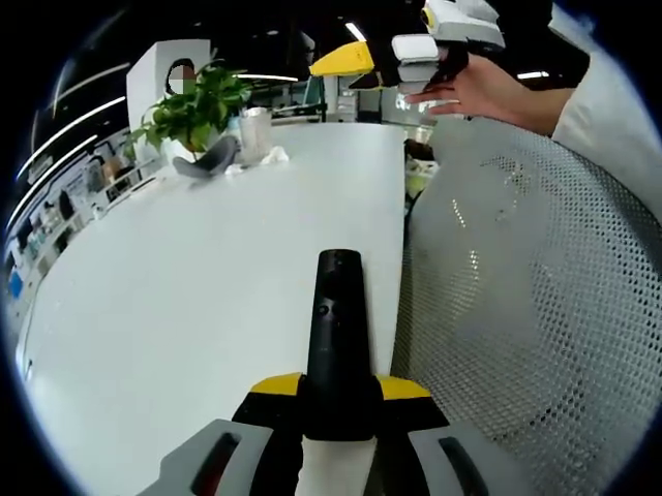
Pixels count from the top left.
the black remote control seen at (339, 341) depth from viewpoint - 4.5 inches
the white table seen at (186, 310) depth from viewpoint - 6.1 inches
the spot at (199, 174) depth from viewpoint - 14.7 inches
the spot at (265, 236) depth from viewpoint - 9.1 inches
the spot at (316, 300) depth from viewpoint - 5.6 inches
